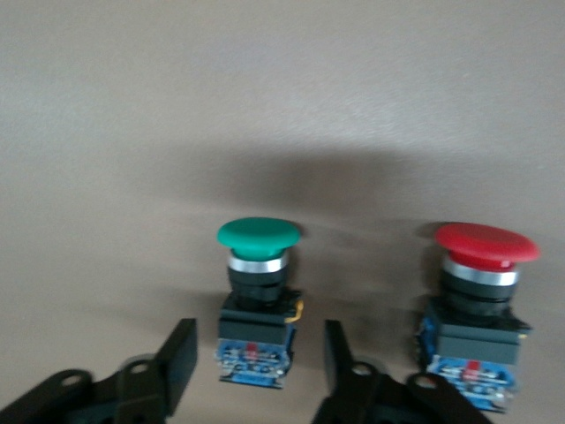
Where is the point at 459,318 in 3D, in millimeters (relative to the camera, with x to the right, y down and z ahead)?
(76, 46, 148)

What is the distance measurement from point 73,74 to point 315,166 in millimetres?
140

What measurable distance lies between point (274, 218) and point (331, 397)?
0.093m

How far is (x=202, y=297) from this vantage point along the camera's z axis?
19.4cm

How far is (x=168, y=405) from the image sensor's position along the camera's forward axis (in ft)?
0.384

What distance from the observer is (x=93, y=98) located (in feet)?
0.602

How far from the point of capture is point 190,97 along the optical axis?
6.88 inches

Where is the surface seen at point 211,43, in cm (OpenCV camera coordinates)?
(-3.6, -8.4, 16.8)

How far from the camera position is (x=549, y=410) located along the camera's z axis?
0.173 metres

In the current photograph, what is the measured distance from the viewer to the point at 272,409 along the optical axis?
0.199m

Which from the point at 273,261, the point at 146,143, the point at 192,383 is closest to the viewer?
the point at 273,261

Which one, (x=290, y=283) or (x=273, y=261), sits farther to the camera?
(x=290, y=283)

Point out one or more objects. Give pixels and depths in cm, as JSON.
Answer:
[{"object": "red button", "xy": [483, 265], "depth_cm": 14.0}, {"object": "green button", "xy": [256, 265], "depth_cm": 15.5}]

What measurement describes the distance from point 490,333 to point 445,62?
0.394 feet

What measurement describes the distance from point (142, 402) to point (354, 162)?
12.9 centimetres

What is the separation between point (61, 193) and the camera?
19.7cm

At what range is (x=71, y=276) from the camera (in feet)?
0.673

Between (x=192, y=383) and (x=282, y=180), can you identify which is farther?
(x=192, y=383)
